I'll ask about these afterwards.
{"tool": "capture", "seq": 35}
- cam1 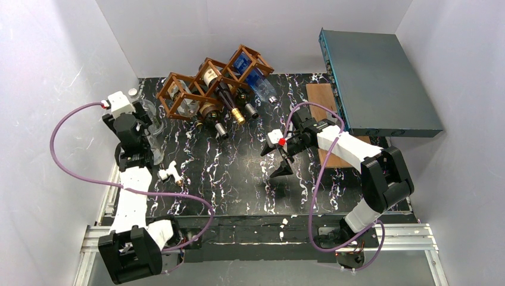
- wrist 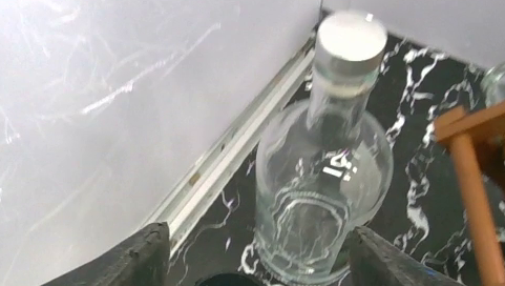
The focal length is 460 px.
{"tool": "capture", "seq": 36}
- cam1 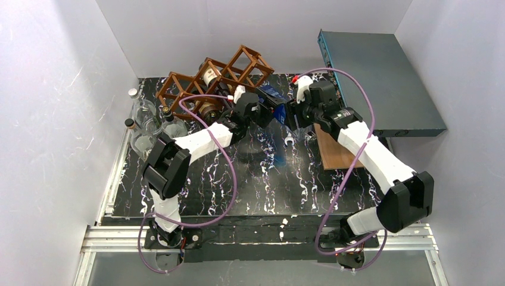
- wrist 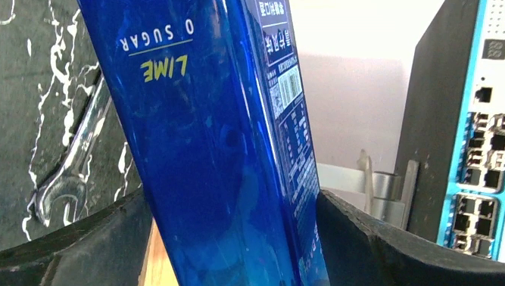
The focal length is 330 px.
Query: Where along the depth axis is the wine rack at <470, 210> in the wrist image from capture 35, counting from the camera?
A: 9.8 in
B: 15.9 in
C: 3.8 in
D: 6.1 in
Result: A
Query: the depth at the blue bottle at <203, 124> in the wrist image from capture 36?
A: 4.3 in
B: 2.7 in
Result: A
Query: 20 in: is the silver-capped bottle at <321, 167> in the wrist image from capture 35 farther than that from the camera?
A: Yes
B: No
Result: B
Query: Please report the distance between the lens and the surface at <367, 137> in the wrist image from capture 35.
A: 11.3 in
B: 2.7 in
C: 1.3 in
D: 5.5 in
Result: A
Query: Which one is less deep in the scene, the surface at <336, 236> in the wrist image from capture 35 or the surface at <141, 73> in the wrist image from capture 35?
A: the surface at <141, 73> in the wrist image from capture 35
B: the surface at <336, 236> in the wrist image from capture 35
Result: B
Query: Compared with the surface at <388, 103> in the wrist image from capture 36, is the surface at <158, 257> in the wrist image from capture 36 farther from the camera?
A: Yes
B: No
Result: B
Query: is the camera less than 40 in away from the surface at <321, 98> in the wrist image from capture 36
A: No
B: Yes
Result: B
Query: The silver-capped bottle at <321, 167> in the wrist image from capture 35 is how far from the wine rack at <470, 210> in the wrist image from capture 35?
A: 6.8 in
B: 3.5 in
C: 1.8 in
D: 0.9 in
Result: B
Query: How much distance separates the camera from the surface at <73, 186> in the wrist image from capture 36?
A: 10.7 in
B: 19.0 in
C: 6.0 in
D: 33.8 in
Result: A
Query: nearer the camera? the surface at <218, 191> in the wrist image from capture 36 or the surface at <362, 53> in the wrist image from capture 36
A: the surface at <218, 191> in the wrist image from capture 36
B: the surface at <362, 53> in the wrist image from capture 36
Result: A
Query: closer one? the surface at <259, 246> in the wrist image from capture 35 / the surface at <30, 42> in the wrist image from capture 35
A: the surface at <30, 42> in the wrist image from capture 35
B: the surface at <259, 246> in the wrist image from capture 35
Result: A
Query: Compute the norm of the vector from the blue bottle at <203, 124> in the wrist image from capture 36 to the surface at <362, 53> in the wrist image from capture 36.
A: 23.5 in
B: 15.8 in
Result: A
